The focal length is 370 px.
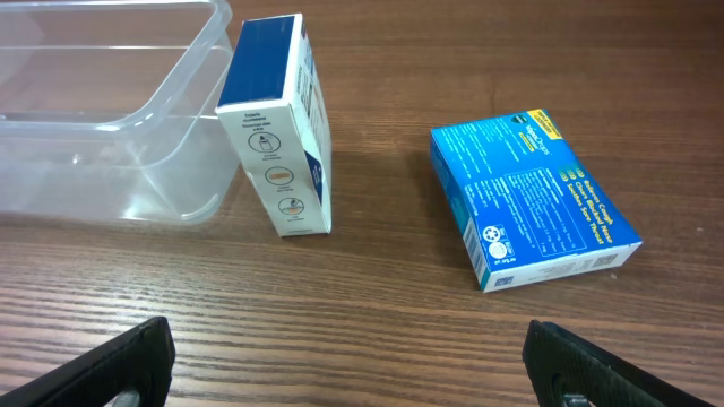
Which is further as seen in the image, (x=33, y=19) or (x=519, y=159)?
(x=33, y=19)

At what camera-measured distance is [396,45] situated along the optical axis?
1.215ft

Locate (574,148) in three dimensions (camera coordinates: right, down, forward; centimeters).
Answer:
(15.8, -3.9, 26.8)

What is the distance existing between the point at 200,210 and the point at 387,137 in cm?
14.9

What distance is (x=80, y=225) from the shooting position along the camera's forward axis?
26.6 centimetres

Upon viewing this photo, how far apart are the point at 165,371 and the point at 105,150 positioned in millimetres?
146

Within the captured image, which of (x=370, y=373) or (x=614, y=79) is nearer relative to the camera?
(x=370, y=373)

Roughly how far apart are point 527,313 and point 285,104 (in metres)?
0.167

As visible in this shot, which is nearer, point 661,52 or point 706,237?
point 706,237

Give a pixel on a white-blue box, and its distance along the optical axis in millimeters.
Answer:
(278, 124), 166 millimeters

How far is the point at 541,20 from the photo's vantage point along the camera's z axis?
37.5cm

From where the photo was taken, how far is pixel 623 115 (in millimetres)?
284

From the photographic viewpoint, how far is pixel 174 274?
0.235 meters

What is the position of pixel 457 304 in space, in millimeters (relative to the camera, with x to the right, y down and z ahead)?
(56, 58, 207)

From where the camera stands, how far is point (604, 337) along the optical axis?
0.622ft

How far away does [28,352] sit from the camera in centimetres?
21.2

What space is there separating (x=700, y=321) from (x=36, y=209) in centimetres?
42.5

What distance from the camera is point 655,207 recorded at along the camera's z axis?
23.3cm

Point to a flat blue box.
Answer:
(532, 201)
